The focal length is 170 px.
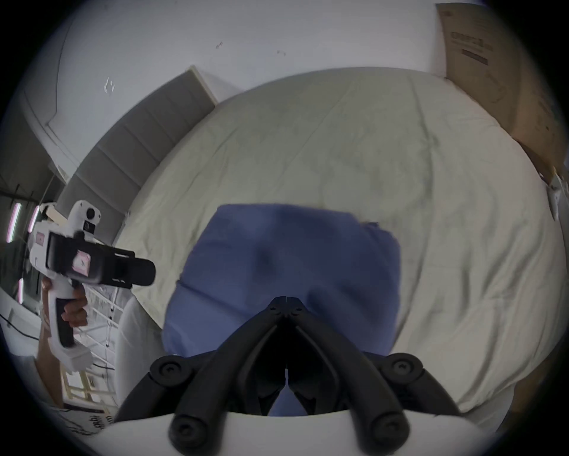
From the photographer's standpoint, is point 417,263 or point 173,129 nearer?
point 417,263

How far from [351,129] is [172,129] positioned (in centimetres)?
93.5

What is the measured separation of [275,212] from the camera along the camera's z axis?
8.89 inches

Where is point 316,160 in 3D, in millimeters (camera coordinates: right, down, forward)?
(52, -109, 253)

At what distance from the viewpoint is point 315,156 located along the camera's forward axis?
0.846ft

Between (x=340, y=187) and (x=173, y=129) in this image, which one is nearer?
(x=340, y=187)

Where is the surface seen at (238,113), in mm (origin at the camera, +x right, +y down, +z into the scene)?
(-180, -452, 548)

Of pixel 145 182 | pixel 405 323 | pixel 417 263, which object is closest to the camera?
pixel 405 323

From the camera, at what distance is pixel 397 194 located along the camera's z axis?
0.583 feet

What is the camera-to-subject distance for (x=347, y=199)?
19.9 centimetres

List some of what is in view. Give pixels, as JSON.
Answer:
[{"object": "folded blue shirt", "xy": [286, 271]}]

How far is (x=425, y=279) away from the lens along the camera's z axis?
4.86 inches

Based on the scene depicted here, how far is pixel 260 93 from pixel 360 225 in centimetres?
82.3

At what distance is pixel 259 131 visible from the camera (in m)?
0.377

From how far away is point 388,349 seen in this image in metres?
0.107

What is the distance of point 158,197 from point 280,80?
0.853 m

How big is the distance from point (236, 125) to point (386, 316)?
0.590 meters

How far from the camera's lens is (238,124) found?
1.532 feet
